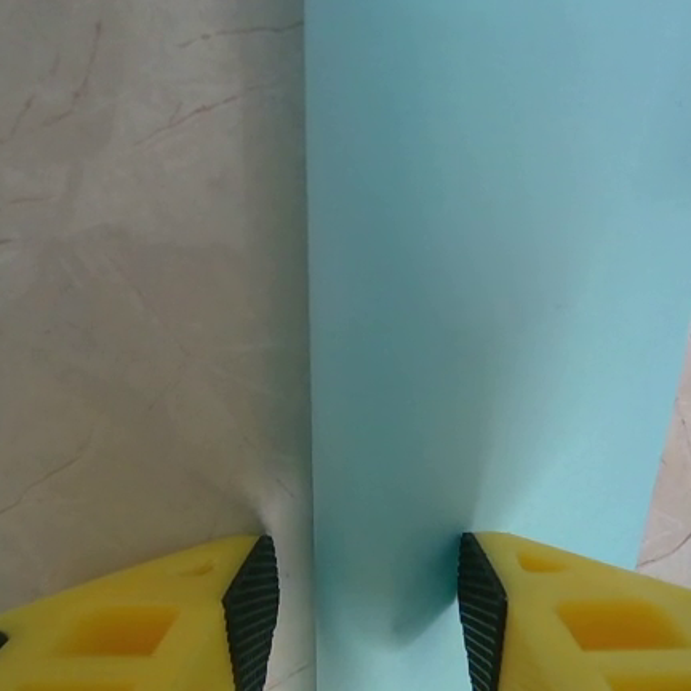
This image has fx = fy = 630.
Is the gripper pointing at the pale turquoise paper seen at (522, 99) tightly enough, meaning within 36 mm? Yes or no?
no
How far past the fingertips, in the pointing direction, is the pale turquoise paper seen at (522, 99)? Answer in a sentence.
For the fingertips to be even with the pale turquoise paper seen at (522, 99), the arm must advance 2.2 cm.
